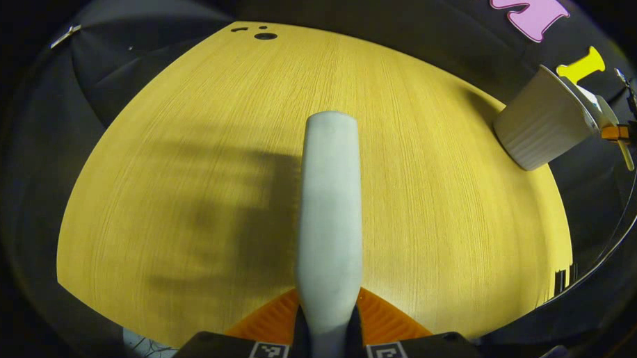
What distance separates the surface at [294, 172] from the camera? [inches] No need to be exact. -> Approx. 10in
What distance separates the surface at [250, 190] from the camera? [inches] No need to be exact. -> Approx. 9in
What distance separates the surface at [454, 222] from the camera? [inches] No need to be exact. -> Approx. 11in
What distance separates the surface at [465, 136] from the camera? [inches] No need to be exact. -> Approx. 15in
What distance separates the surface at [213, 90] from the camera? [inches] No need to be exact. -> Approx. 12in
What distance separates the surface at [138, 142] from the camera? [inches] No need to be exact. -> Approx. 9in
